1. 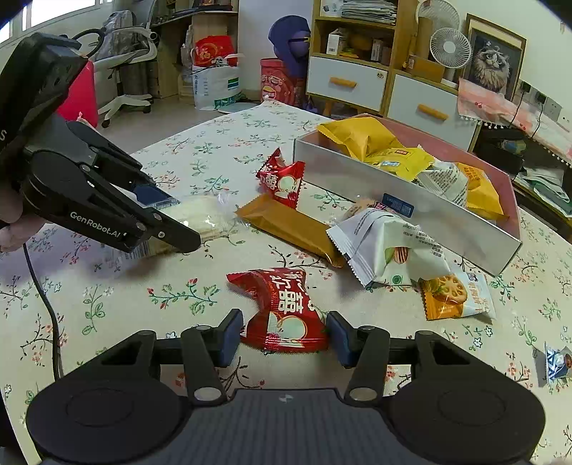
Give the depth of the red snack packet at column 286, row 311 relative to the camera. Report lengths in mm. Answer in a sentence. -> The scene depth at the red snack packet at column 286, row 311 is 137 millimetres.
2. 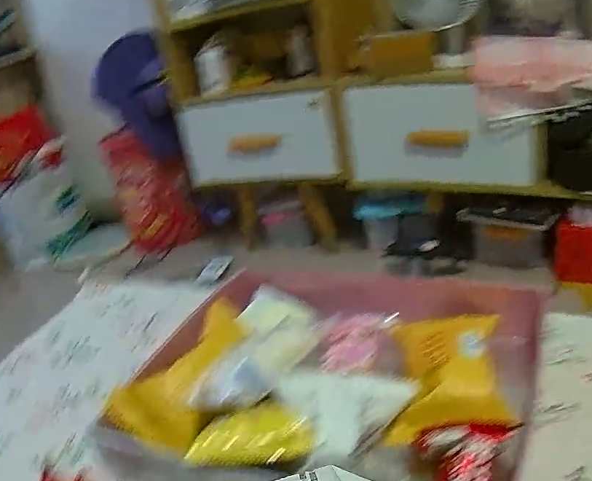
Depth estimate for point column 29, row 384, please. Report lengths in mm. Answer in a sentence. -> The estimated depth of point column 29, row 384 from the camera is 451 millimetres.
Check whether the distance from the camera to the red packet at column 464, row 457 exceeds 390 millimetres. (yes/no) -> no
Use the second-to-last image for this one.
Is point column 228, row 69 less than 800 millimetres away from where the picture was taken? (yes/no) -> no
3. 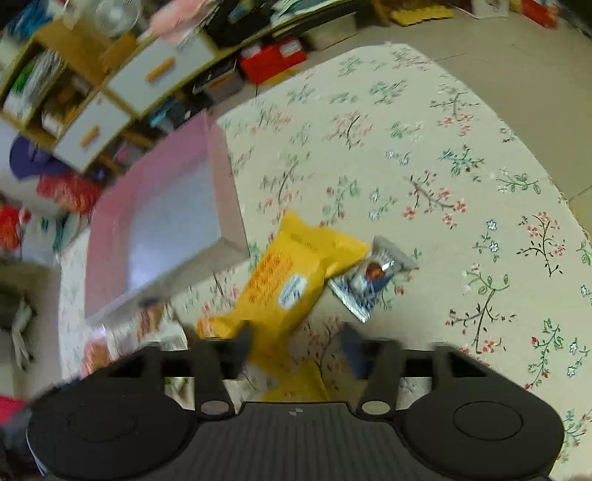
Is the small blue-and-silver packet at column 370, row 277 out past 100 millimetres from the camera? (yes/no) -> yes
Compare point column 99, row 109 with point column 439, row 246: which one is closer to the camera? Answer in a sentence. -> Comparing point column 99, row 109 with point column 439, row 246, the nearer to the camera is point column 439, row 246.
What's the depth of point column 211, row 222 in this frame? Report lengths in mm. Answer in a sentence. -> From where the picture was taken, point column 211, row 222 is about 286 millimetres away.
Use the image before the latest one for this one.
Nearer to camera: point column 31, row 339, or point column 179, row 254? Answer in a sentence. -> Point column 31, row 339 and point column 179, row 254 differ in depth, and the closer of them is point column 31, row 339.
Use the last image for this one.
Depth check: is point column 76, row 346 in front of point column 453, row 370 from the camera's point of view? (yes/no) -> no
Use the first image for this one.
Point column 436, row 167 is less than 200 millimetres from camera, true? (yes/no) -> no
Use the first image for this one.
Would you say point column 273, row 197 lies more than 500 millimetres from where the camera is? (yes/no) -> no
